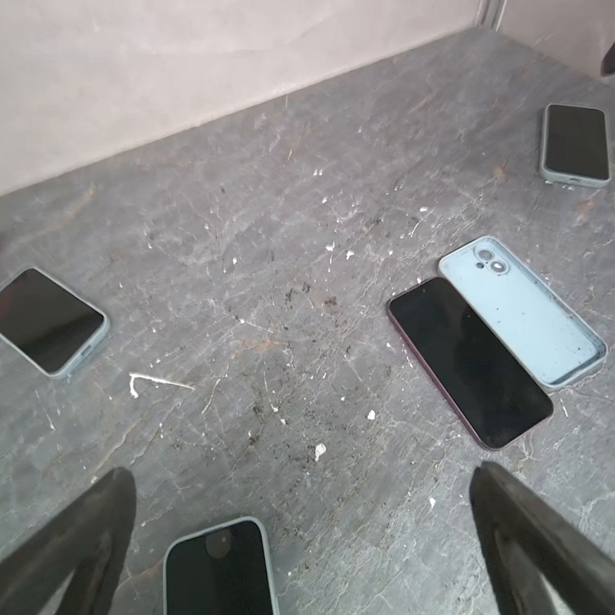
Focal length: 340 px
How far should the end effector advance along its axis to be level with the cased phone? Approx. 71 mm
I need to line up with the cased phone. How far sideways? 56 mm left
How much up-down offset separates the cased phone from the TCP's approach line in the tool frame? 179 mm down
